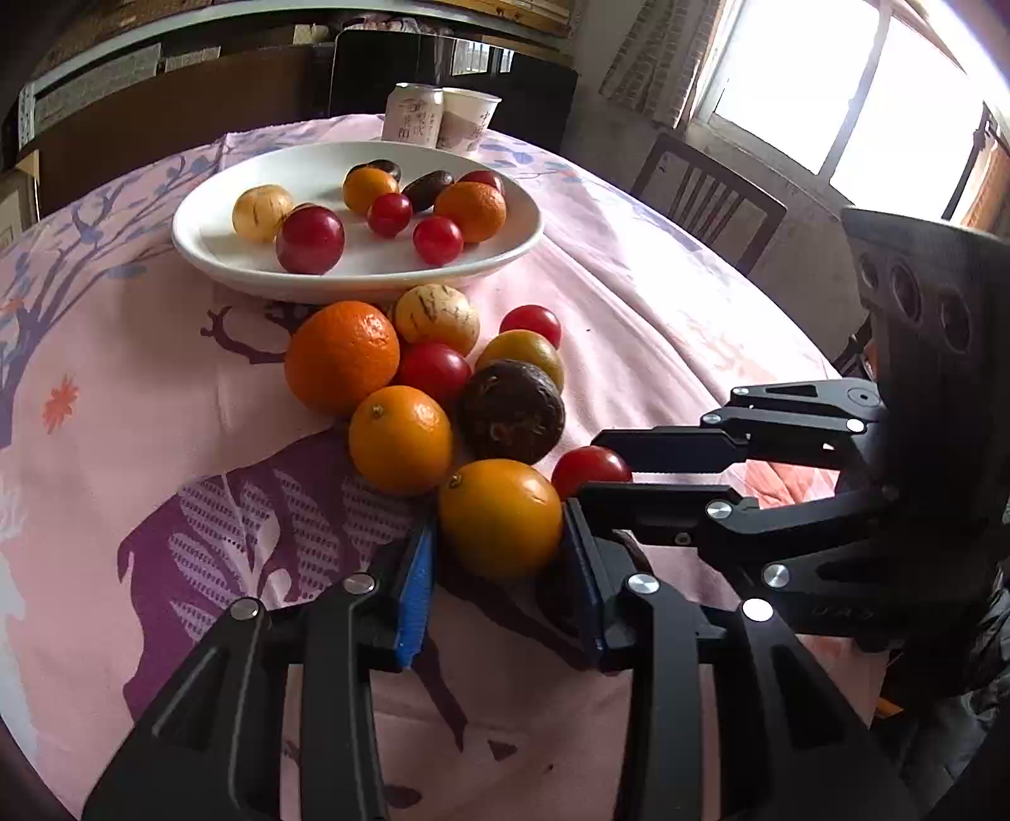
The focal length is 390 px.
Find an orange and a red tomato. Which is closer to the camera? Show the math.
Orange: at (345, 352), depth ≈ 12.0 cm
Red tomato: at (531, 317), depth ≈ 18.2 cm
Compare the depths: 12.0 < 18.2
Answer: orange
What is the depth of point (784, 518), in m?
0.08
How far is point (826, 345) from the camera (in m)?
1.03
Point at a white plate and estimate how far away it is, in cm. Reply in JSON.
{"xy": [324, 163], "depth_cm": 26.9}
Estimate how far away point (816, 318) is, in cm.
102.1
